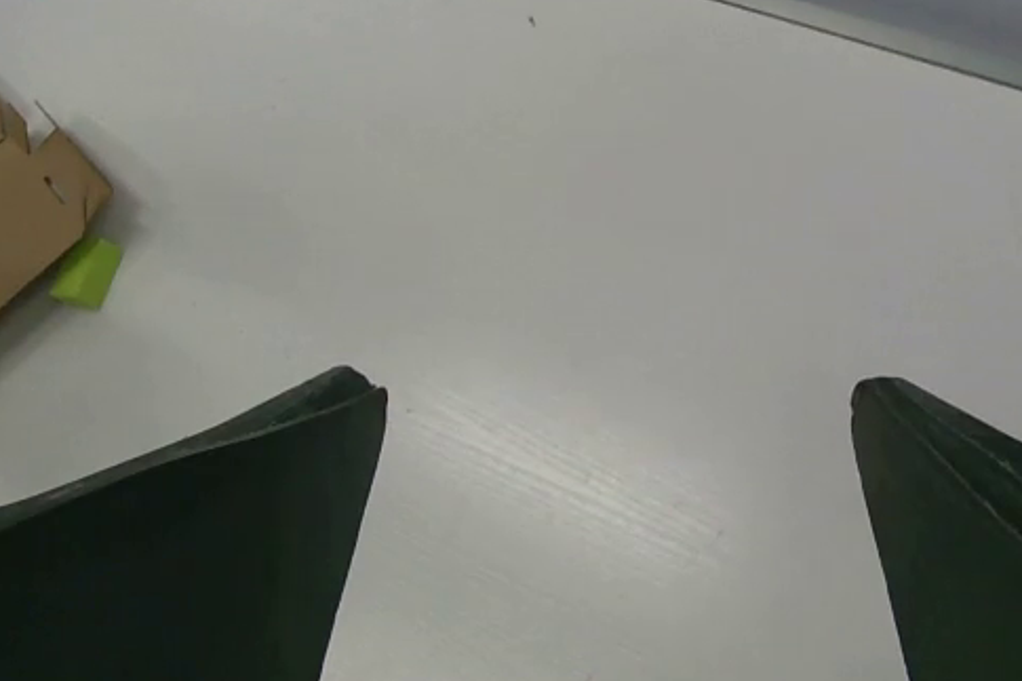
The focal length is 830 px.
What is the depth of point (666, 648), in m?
0.478
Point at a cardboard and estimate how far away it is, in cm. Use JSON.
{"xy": [32, 203], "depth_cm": 65.9}
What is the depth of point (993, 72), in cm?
61.2
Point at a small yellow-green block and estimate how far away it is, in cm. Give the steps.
Position in the image: (89, 268)
Edges: (74, 304), (100, 239)
Size in pixels = sqrt((100 - 74)**2 + (304 - 239)**2) = 70 px
Actual size ~ 5.3 cm
Distance from the camera = focal length * actual size / size in pixels = 830 * 5.3 / 70 = 62.8 cm
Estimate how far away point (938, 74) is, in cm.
61.3
